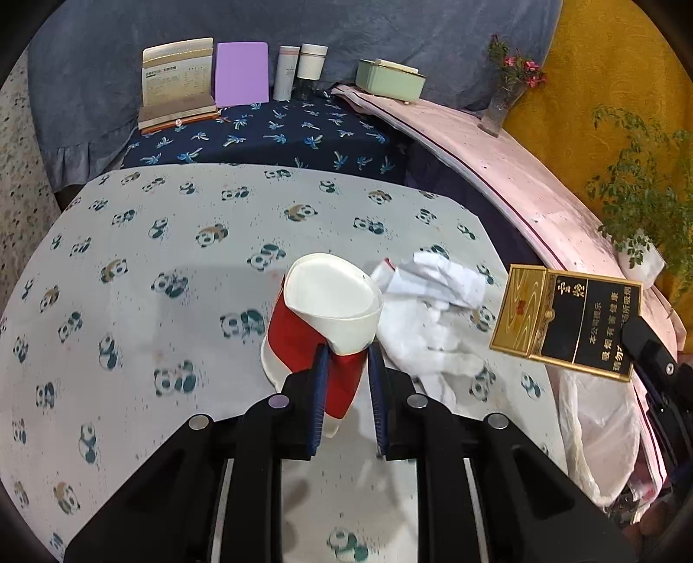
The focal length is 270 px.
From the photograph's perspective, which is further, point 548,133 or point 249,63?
point 548,133

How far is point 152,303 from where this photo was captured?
0.18 metres

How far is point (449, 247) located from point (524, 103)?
1.01 meters

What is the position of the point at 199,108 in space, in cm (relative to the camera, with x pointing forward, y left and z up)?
(47.0, 35.7, 41.8)

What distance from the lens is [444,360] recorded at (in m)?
0.20

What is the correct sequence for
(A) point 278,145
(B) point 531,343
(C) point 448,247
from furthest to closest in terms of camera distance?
1. (A) point 278,145
2. (C) point 448,247
3. (B) point 531,343

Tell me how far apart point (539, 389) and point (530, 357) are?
5.54 inches

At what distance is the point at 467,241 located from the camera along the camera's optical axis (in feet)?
1.09

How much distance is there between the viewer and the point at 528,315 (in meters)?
0.13

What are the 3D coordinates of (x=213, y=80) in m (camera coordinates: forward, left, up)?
(0.527, 0.385, 0.576)

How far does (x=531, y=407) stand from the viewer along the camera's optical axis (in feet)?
0.63

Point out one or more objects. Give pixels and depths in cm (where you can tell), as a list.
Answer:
- crushed red-and-white paper cup [322, 321]
- panda-print table [142, 260]: 20.7 cm

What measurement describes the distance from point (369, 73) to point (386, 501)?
898mm

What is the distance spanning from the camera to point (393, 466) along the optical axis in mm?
150

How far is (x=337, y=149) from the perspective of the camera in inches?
22.22

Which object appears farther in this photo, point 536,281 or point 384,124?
point 384,124

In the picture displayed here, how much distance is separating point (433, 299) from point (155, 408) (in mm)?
240

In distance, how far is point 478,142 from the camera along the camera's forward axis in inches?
24.51
